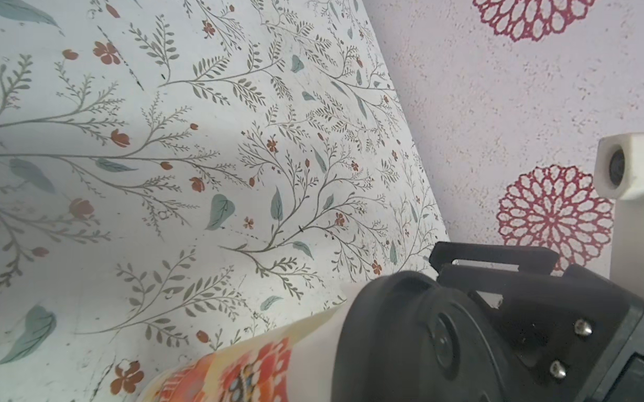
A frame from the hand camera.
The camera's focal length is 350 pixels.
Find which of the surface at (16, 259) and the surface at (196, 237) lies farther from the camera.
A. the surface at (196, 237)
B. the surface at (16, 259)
A
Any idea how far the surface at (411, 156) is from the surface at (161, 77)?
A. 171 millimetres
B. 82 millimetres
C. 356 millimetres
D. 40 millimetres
C
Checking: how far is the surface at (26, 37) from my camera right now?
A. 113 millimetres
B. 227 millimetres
B
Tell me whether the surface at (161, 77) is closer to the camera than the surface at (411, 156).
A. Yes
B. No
A
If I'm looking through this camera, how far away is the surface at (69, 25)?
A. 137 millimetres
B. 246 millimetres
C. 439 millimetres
B
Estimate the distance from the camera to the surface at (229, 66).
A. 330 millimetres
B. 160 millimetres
A
